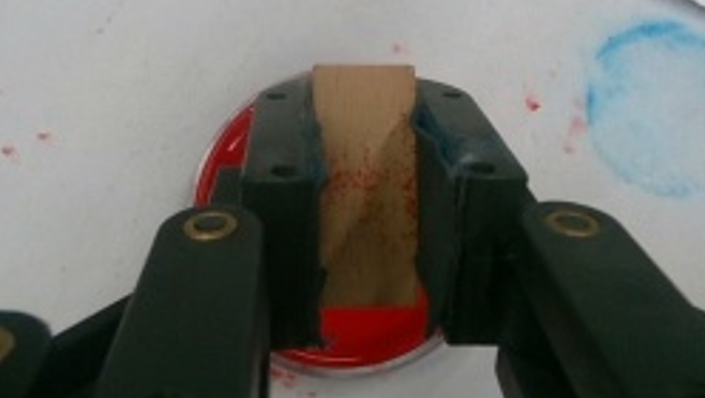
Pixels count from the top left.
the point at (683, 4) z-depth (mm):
173
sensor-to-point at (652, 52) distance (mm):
172
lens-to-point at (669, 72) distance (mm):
171
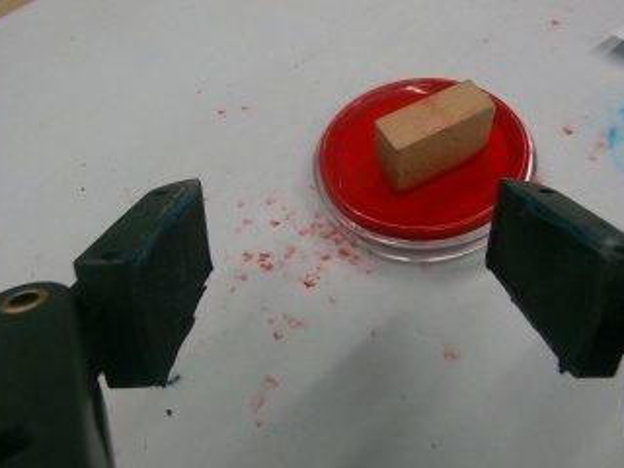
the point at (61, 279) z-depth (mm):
173
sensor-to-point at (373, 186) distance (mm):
151
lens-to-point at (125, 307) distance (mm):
72
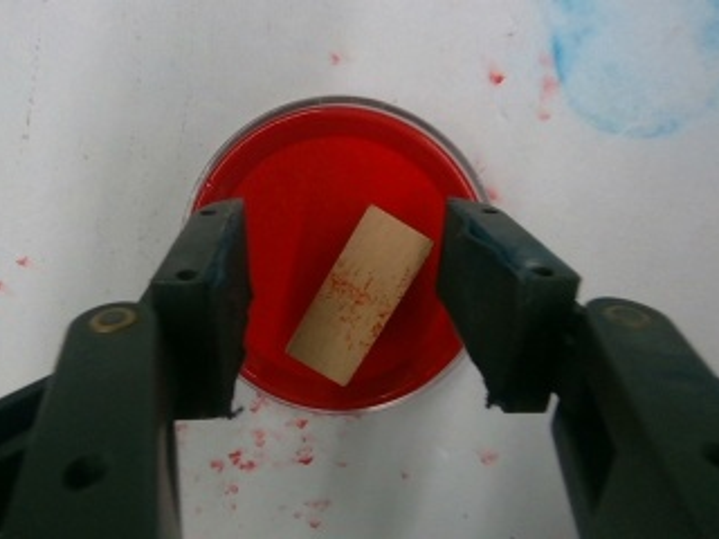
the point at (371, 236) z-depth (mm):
104
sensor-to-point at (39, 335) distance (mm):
141
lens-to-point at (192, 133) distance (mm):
131
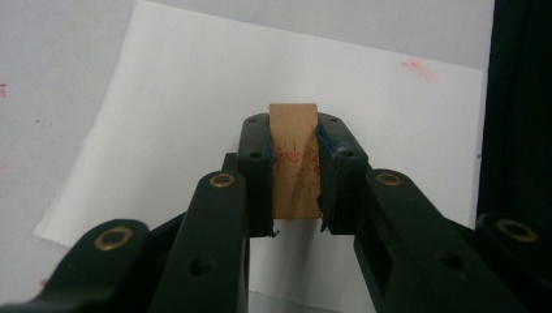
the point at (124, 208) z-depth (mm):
107
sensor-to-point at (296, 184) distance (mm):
95
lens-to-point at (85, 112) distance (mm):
113
